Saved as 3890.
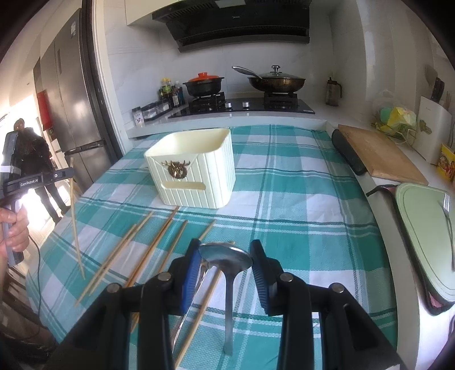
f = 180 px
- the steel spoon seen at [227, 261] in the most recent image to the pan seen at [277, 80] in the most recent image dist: 86.0 centimeters
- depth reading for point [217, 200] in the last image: 33.9 centimeters
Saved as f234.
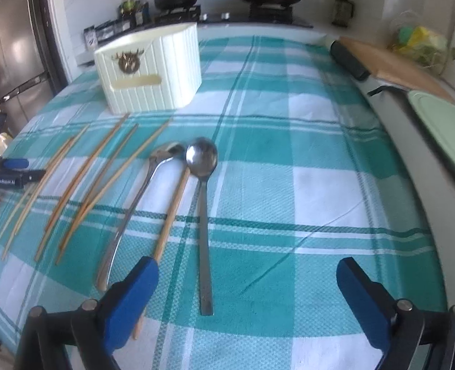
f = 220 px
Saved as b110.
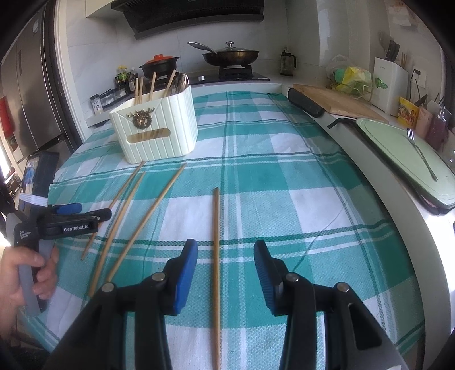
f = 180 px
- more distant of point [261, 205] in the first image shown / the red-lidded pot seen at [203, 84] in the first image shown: The red-lidded pot seen at [203, 84] in the first image shown
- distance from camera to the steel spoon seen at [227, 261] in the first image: 10.9 centimeters
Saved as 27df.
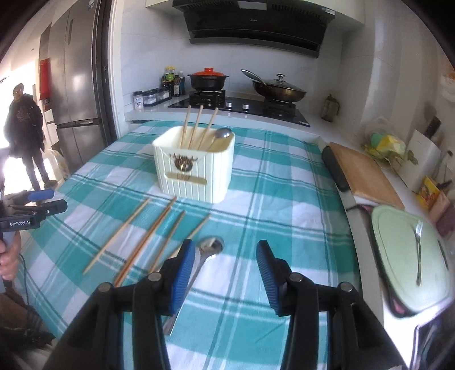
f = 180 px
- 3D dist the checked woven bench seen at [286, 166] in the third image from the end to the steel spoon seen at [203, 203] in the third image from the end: 10.0 centimeters
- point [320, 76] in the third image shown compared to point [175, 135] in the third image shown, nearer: Point [175, 135] in the third image shown
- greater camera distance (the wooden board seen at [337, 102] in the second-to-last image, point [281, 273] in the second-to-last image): The wooden board seen at [337, 102] in the second-to-last image
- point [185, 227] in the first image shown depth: 32.3 centimeters
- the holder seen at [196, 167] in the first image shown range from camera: 29.5 centimeters
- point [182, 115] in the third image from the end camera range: 32.3 centimeters
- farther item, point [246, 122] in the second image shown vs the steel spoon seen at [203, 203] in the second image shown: Point [246, 122] in the second image shown
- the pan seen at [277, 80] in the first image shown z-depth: 67.6 centimeters
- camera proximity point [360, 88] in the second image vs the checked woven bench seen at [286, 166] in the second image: The checked woven bench seen at [286, 166] in the second image
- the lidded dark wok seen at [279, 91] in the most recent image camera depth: 72.9 centimeters
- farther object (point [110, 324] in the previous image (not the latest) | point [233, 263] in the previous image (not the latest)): Point [233, 263] in the previous image (not the latest)
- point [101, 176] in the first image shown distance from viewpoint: 55.7 centimeters
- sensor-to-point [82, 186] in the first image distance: 131.7 centimeters
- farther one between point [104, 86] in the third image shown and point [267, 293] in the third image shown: Point [104, 86] in the third image shown
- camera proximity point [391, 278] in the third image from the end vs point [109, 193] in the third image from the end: Point [391, 278] in the third image from the end
